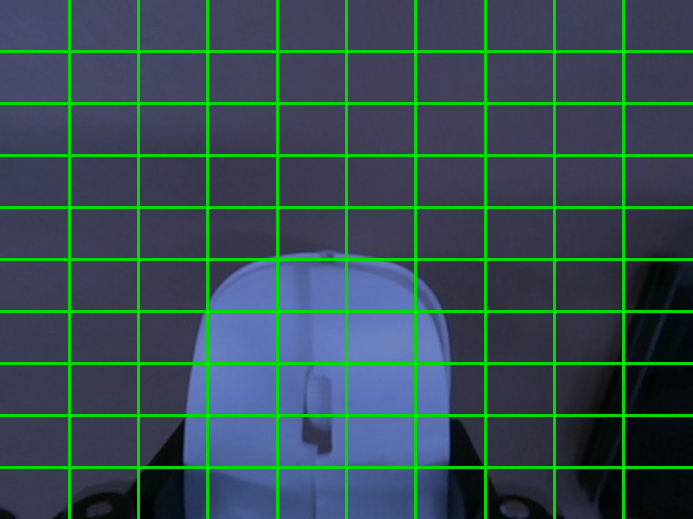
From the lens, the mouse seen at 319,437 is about 12.6 centimetres away.
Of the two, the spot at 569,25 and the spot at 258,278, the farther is the spot at 569,25.
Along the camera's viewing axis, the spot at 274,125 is 18.1 centimetres out.
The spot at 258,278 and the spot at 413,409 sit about 4.0 centimetres from each other.
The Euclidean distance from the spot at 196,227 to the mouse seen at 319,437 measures 8.6 centimetres.
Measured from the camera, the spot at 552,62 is 17.4 centimetres away.
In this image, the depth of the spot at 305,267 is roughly 12.5 centimetres.
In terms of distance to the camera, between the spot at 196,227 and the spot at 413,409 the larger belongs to the spot at 196,227.
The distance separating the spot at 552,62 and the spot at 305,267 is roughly 10.1 centimetres.
